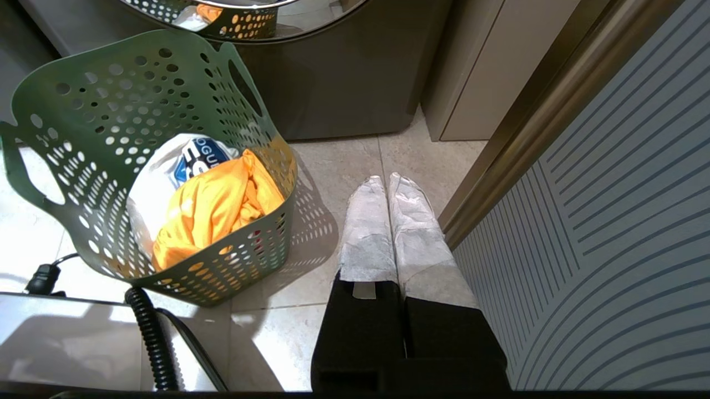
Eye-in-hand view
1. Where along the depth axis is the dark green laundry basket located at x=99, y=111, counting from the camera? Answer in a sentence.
The dark green laundry basket located at x=99, y=111 appears at a camera distance of 58.7 cm.
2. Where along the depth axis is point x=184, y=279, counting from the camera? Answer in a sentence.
Point x=184, y=279 appears at a camera distance of 44.9 cm.
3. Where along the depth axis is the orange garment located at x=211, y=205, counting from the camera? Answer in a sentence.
The orange garment located at x=211, y=205 appears at a camera distance of 59.3 cm.
